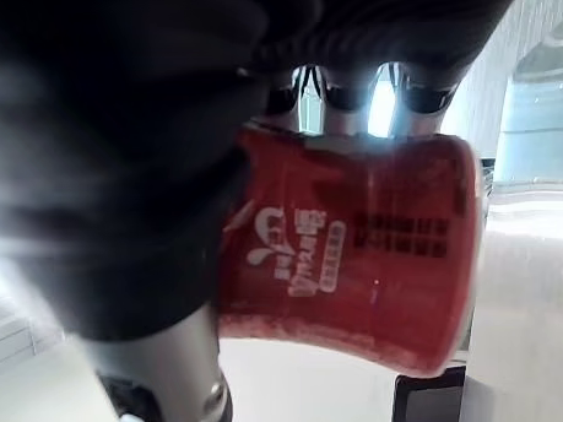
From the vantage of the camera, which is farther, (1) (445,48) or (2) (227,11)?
(1) (445,48)

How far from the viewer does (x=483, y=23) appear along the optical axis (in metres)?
0.079

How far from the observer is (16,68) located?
45 millimetres

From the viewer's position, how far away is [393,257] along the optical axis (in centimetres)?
8.8

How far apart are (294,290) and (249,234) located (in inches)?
0.70

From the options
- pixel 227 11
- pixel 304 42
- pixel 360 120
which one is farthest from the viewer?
pixel 360 120

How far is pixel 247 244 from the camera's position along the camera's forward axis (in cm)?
9.2

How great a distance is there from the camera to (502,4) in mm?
75

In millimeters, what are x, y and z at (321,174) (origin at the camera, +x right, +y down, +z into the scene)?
(10, -9, 95)

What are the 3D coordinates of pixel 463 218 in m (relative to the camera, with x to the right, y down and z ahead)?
(0.042, 0.002, 0.087)

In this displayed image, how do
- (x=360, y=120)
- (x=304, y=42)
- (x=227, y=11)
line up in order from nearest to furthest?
(x=227, y=11) → (x=304, y=42) → (x=360, y=120)

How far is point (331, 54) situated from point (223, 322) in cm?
6.7

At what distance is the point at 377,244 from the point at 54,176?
6.7 centimetres

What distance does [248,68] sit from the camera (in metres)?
0.066

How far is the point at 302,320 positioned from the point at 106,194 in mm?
57

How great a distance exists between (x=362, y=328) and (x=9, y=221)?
0.075 meters

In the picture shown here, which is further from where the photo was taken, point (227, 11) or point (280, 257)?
point (280, 257)

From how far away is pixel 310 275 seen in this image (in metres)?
0.091

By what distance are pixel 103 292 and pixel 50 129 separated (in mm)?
27

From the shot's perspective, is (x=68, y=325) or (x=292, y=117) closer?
(x=68, y=325)

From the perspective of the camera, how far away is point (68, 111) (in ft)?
0.157

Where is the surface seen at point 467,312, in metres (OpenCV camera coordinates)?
(0.045, 0.025, 0.089)

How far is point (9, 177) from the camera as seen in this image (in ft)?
0.167
